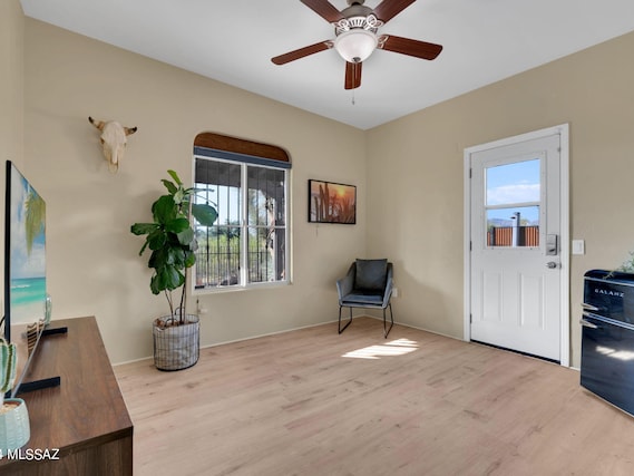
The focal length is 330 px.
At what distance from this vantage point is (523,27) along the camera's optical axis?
2.60 metres

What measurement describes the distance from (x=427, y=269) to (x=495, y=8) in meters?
2.75

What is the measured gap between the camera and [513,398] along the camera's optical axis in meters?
2.38

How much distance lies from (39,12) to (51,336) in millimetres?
2506

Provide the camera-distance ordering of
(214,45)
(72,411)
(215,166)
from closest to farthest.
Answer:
(72,411), (214,45), (215,166)

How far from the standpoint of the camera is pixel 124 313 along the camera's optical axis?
3.02 meters

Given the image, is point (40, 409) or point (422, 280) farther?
point (422, 280)

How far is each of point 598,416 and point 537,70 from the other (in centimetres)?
301

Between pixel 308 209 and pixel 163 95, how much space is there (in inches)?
81.0

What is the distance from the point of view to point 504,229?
3.44 metres

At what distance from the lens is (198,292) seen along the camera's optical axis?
3.45 m

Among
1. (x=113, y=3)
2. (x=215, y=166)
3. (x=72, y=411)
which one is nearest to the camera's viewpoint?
(x=72, y=411)

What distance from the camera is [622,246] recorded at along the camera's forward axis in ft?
8.80

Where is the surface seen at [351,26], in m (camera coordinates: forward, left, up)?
(2.13, -0.23, 1.38)

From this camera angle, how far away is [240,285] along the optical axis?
12.6 feet

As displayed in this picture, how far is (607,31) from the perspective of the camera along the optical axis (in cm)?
265

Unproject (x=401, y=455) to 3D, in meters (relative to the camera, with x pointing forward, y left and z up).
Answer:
(1.77, -0.46, -1.18)

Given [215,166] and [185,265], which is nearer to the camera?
[185,265]

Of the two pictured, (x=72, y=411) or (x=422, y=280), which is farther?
(x=422, y=280)

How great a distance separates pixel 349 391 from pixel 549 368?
1.92 metres

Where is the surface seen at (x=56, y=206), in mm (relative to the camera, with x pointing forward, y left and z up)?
(2710, 2161, 258)

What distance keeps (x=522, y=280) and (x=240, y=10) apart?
351cm

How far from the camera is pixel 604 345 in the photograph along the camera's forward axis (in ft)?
7.63
